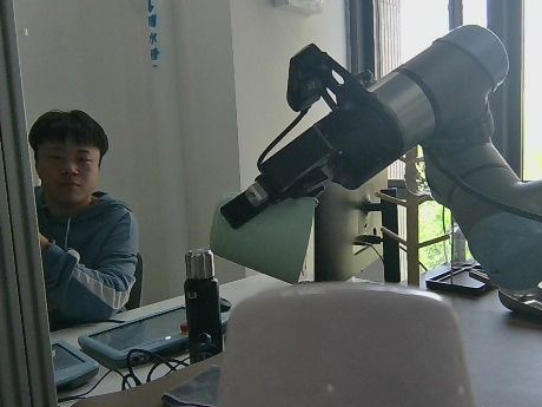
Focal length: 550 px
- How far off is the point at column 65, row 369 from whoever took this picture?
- Around 108.9 centimetres
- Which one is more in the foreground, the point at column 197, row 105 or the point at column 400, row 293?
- The point at column 400, row 293
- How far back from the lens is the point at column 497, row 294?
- Around 117.1 centimetres
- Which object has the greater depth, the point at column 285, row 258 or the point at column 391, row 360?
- The point at column 285, row 258
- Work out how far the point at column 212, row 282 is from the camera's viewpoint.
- Around 111.9 centimetres
